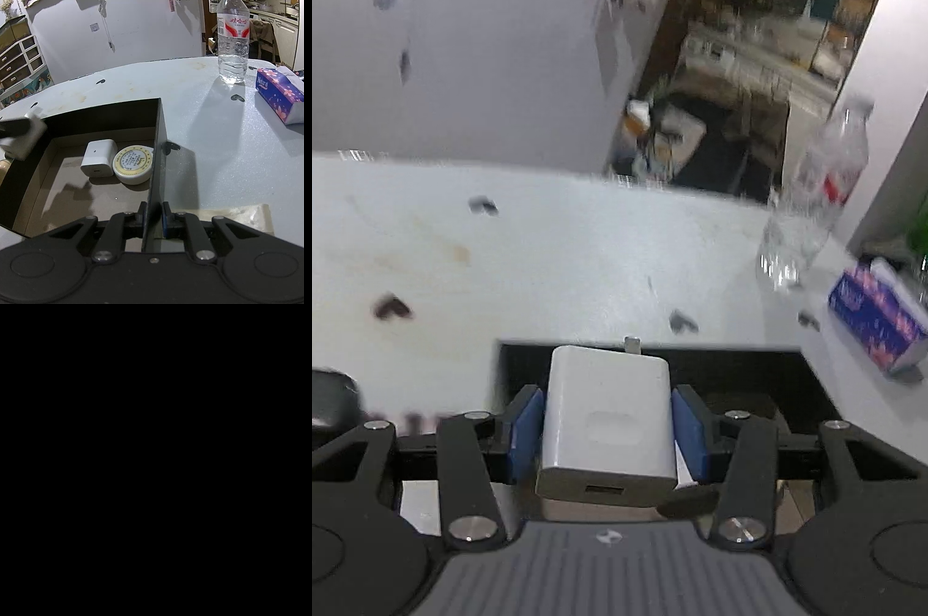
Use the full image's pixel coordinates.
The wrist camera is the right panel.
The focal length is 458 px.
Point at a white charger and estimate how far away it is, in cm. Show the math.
Position in the image: (609, 419)
Edges: (545, 416), (673, 427)
Apparent size = sqrt((673 - 545)**2 + (427 - 416)**2) = 128 px
True size ~ 3.8 cm
Distance = focal length * true size / apparent size = 458 * 3.8 / 128 = 13.6 cm
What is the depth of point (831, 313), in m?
0.472
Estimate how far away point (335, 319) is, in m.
0.277
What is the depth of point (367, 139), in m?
0.997
